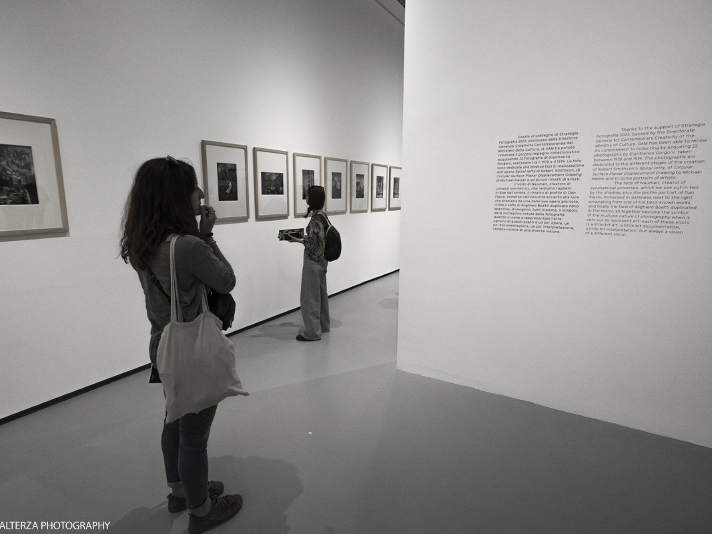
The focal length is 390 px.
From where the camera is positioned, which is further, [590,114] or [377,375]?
[377,375]

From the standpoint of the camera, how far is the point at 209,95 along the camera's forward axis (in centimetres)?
425

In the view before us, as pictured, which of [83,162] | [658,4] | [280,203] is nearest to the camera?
[658,4]

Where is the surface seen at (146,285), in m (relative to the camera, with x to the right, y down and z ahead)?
(-0.97, 0.08, 1.79)

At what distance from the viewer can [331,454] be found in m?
2.66

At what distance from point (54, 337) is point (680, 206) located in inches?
188

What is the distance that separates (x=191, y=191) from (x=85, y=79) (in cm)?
233

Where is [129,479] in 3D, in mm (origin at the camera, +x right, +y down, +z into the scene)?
(-1397, 1306, 2380)

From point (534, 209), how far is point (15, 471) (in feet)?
13.2

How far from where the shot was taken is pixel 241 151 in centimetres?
469

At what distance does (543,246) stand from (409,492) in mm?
2067

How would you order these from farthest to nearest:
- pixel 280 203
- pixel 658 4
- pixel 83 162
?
pixel 280 203 → pixel 83 162 → pixel 658 4

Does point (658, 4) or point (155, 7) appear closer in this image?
point (658, 4)

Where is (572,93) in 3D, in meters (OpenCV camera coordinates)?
(1.56, -1.26, 2.91)

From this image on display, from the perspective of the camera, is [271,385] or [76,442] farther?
[271,385]

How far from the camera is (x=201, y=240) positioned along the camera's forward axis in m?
1.72

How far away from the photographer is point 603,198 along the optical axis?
2.91 m

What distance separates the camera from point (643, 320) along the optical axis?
9.61ft

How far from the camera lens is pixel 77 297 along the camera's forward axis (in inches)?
130

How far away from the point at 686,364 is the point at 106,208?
4739 mm

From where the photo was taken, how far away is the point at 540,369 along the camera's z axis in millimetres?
3355

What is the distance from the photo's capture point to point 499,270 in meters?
3.37

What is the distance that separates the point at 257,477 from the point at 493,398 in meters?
2.11
